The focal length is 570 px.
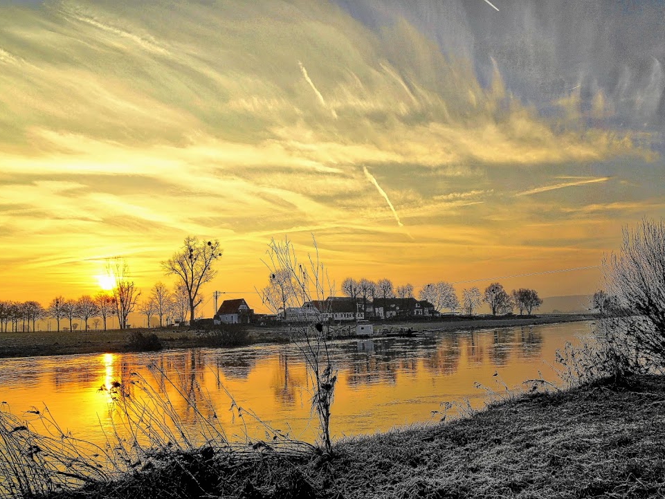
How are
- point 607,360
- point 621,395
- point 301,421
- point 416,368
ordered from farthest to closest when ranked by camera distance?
point 416,368 > point 301,421 > point 607,360 > point 621,395

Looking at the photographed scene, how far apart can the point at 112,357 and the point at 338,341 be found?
20.8 meters

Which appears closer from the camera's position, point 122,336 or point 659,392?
point 659,392

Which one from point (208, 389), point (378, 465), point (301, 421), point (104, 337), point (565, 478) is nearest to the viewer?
point (565, 478)

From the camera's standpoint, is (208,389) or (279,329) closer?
(208,389)

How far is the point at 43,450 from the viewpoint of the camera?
6.70 m

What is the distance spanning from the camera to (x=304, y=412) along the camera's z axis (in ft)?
46.9

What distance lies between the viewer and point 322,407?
7709 millimetres

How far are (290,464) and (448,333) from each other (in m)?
60.0

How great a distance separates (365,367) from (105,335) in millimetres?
47776

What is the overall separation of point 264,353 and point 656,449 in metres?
35.5

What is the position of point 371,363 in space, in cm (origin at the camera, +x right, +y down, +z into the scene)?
(198, 569, 2869)

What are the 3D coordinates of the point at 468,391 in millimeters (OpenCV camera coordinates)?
(3943, 4106, 16537)

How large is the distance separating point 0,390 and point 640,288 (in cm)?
2159

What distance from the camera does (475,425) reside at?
7.87 meters

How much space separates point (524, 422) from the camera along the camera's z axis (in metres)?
7.77

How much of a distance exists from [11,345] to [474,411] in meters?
49.0

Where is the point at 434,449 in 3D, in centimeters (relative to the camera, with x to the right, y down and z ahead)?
(120, 235, 671)

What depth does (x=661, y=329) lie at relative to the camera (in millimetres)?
12606

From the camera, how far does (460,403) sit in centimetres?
1410

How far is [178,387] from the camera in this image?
824 inches

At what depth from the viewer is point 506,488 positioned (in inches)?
205
